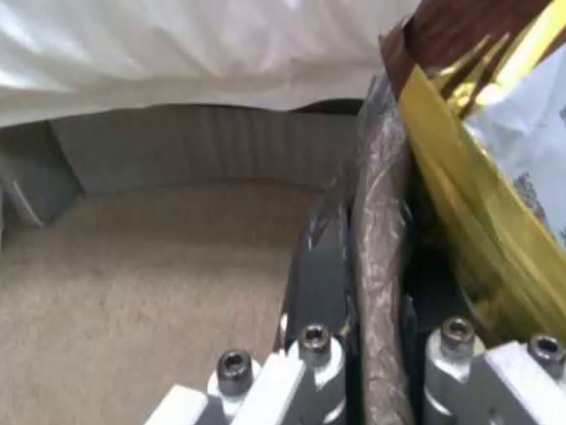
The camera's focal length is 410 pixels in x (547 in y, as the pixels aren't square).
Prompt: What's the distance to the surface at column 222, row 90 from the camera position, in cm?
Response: About 51.5 cm.

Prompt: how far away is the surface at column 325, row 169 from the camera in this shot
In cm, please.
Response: Looks like 72.7 cm.

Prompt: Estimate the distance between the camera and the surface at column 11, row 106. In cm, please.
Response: That's 58.9 cm.

